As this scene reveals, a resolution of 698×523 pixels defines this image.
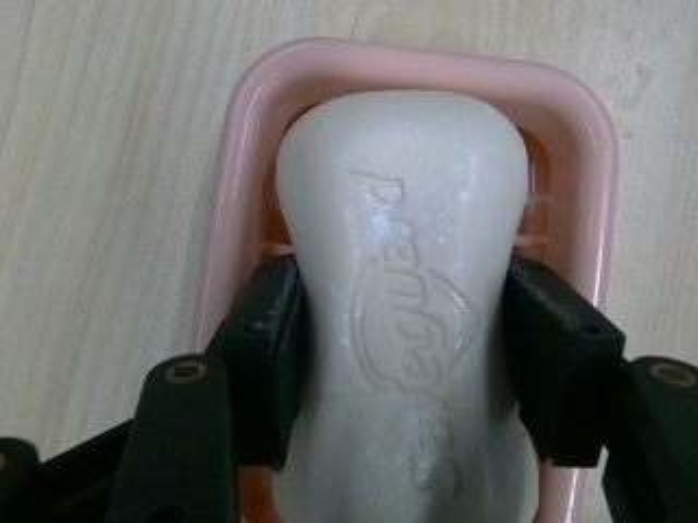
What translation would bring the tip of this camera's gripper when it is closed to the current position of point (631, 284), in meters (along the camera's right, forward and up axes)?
(0.067, 0.016, 0.001)

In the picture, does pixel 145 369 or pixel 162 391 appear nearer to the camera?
pixel 162 391

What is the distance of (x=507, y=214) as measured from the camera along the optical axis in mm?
81

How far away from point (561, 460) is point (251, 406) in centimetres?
4.8

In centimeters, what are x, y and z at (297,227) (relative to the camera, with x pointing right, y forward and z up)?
(-0.9, 8.5, 0.6)

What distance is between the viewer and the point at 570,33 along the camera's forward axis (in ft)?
0.437

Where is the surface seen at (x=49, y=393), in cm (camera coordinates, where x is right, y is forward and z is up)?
(-8.4, 13.3, -3.7)

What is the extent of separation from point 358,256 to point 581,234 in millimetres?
54

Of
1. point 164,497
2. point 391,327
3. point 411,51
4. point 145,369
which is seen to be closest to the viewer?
point 164,497

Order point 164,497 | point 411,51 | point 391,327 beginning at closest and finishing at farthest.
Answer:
point 164,497 < point 391,327 < point 411,51

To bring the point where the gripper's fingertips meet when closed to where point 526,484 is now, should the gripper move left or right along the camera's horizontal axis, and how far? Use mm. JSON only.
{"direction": "right", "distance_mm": 18}

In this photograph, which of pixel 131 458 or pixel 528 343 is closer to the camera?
pixel 131 458

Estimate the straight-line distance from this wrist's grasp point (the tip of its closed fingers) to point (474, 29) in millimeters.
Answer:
81

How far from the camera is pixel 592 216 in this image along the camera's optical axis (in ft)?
0.325

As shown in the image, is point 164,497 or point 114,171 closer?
point 164,497

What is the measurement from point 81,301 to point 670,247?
6.53 inches

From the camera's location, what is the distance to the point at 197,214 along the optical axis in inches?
5.30

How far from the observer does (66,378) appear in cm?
13.3

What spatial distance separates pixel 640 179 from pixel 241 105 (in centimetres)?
10.9

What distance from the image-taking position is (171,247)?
0.441 feet

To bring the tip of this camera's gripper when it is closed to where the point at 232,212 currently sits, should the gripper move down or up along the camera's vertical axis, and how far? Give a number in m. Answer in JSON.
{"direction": "up", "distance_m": 0.018}

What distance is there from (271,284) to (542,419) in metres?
0.049

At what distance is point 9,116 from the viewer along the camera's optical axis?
138mm

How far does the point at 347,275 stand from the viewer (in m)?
0.076

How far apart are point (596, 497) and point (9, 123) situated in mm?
188

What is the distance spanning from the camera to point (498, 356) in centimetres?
8.0

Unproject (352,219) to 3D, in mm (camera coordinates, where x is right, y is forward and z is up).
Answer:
(1, 77, 7)
